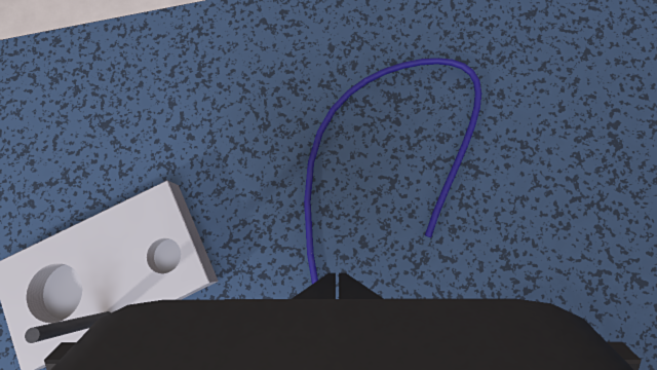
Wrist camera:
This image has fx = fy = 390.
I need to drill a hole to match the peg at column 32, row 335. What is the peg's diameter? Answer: approximately 7 mm
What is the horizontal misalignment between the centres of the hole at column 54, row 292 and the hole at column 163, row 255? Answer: approximately 71 mm
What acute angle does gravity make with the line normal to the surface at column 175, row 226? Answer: approximately 0 deg
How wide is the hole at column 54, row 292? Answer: approximately 36 mm
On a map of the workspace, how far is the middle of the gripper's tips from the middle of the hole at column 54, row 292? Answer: approximately 178 mm
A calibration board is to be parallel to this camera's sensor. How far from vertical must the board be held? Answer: approximately 79 deg
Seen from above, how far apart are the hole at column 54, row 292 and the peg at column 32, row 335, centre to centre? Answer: approximately 38 mm
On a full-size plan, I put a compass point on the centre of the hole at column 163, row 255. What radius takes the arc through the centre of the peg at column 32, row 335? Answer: approximately 49 mm
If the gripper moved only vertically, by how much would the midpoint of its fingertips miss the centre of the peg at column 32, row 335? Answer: approximately 145 mm
